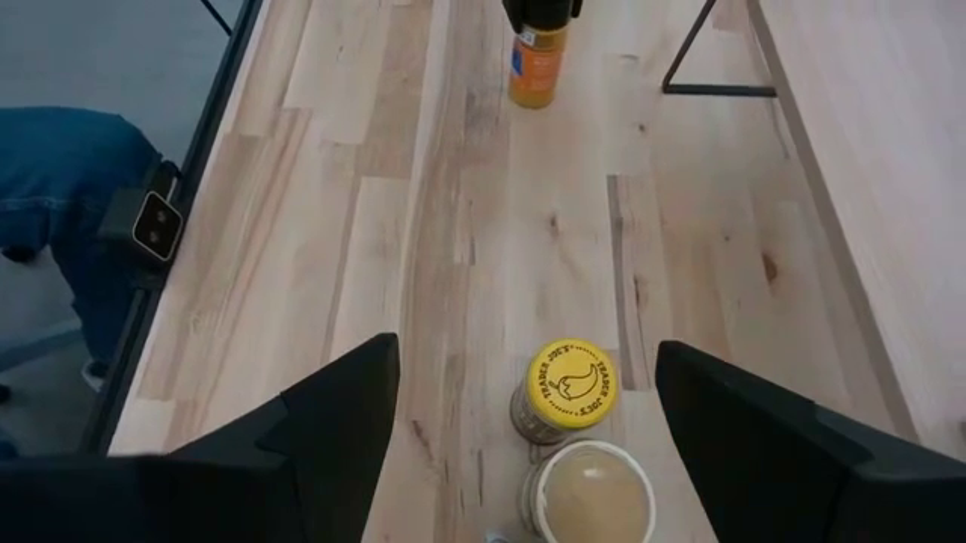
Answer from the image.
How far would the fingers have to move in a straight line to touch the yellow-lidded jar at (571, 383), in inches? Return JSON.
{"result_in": 6.3}
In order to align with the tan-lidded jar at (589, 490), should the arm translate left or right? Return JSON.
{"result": "right"}
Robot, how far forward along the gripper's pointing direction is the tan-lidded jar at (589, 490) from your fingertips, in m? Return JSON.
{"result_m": 0.091}
